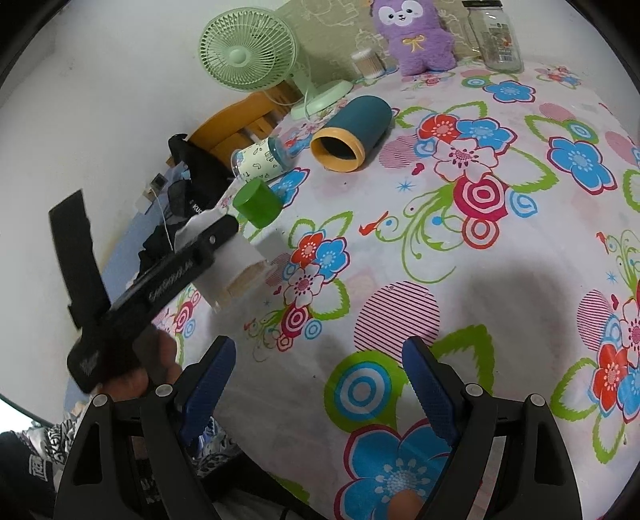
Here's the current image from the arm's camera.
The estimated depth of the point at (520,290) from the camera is 11.4cm.
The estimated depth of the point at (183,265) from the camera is 13.4cm.
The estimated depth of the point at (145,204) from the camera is 111.9cm.
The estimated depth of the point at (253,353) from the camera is 21.1cm.
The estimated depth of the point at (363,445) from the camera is 12.2cm.
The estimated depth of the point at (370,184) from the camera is 23.9cm.
